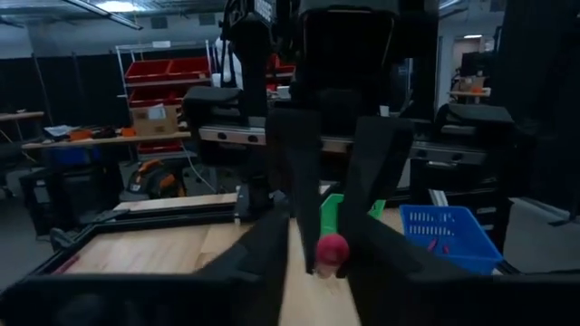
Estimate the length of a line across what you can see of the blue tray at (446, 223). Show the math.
True span ≈ 17.8 cm
Edge pixels: (401, 206), (502, 257)
Apparent span = √((502 − 401)² + (257 − 206)²) = 113 px
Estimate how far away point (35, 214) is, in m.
2.471
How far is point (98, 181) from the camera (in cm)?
250.3
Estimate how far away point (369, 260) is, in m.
0.076
